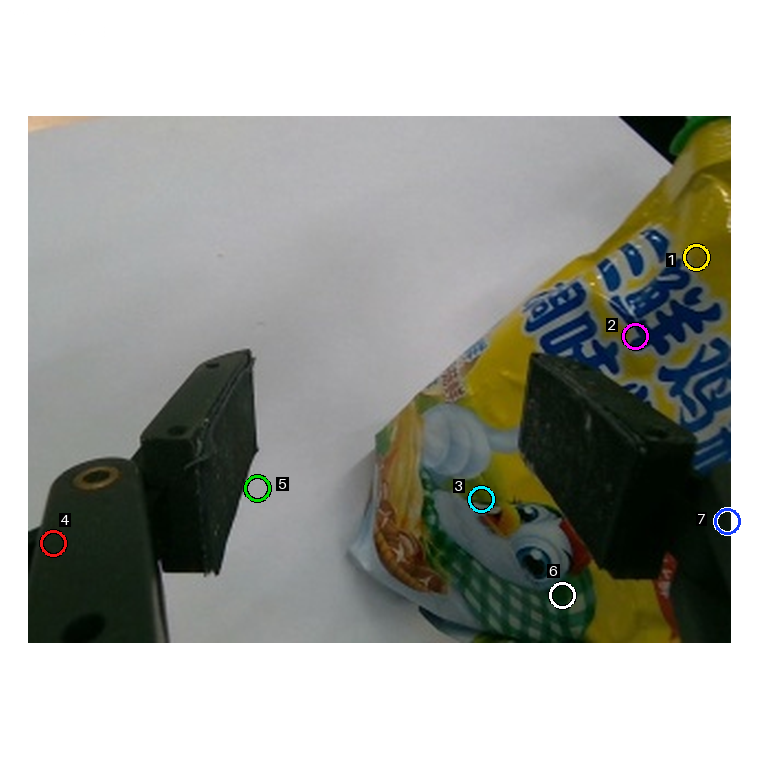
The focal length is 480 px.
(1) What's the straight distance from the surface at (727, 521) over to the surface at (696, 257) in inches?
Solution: 3.6 inches
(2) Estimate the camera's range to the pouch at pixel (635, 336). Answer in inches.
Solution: 5.5 inches
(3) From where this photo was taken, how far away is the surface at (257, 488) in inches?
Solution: 8.2 inches
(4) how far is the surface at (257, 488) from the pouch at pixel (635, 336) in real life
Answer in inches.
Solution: 6.1 inches
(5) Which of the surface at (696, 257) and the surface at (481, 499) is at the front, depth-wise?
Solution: the surface at (696, 257)
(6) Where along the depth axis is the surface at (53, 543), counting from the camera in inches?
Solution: 2.1 inches
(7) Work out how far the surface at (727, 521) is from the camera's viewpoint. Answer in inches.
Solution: 2.5 inches
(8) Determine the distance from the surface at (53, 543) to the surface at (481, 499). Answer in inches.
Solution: 5.0 inches
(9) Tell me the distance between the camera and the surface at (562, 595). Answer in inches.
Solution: 5.6 inches
